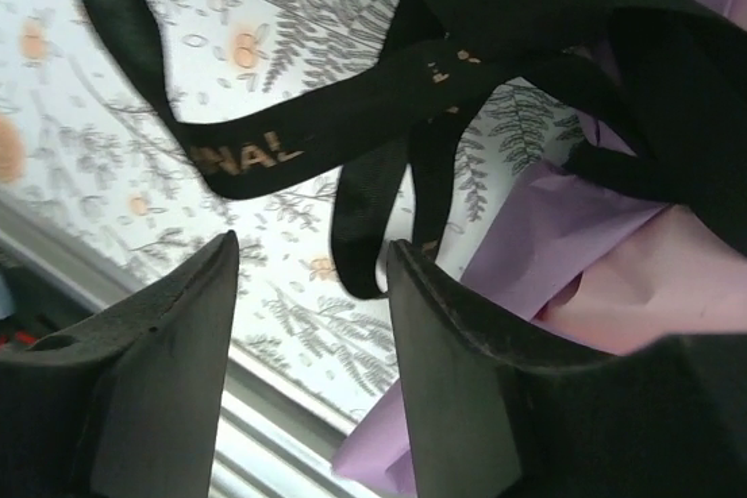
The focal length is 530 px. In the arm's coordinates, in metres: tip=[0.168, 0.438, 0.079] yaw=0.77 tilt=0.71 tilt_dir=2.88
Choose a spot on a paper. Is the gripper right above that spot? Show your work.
Paper: at (531, 238)
Where the gripper would land: (376, 192)
Error right in the image ≈ 0.057 m
Error up in the image ≈ 0.002 m
Image right, in the arm's axes = (cos(yaw), sin(yaw)) = (cos(0.77), sin(0.77)) = (0.718, 0.696)
Image up, in the arm's axes = (-sin(yaw), cos(yaw)) = (-0.696, 0.718)
Move = error right · image right + error up · image up = 0.057 · (0.718, 0.696) + 0.002 · (-0.696, 0.718) = (0.040, 0.041) m
Goal = tip + move = (0.168, 0.438) + (0.040, 0.041) = (0.208, 0.479) m
Length of the move = √(0.040² + 0.041²) = 0.057 m
Lined up (within 0.02 m)? 0.057 ≥ 0.02, so no
